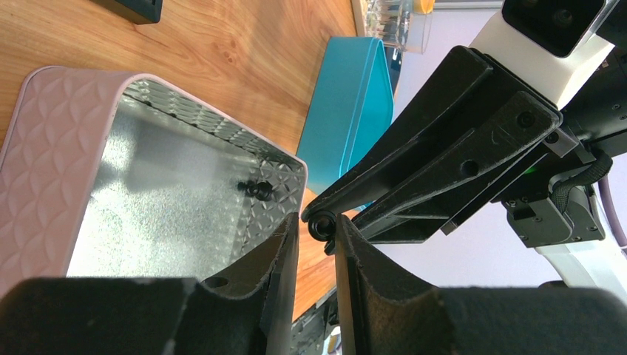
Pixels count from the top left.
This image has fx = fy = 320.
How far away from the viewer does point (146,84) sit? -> 12.5 cm
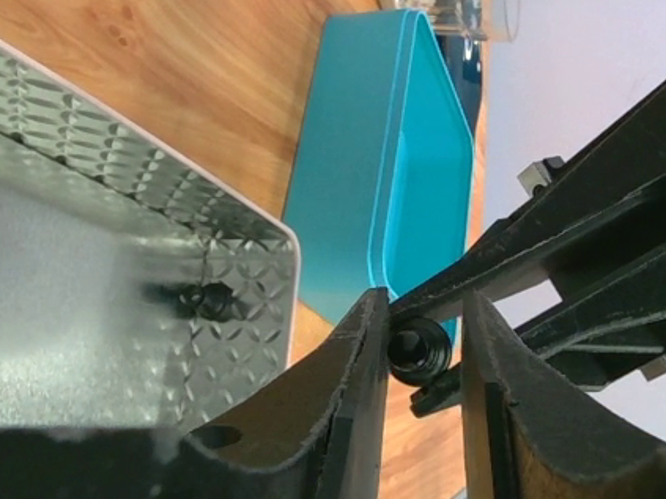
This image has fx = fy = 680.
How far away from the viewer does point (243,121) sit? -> 33.9 cm
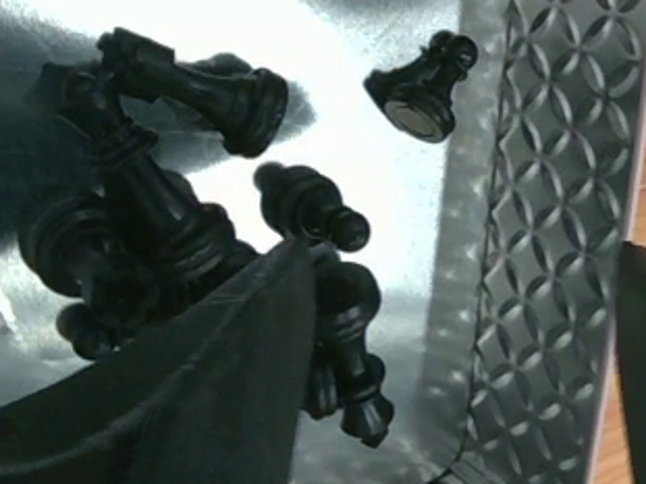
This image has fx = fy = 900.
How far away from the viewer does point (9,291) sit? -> 17.4 cm
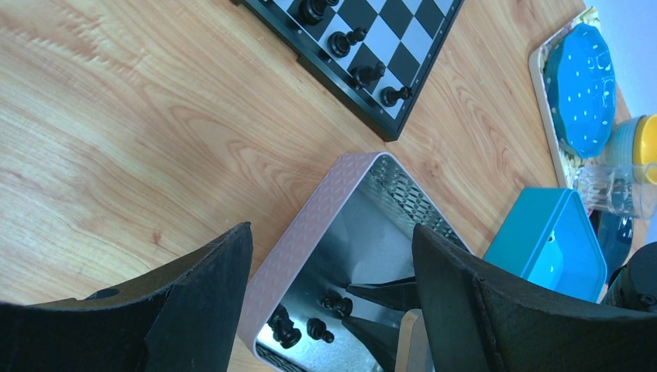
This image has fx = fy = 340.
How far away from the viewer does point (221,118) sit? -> 23.6 cm
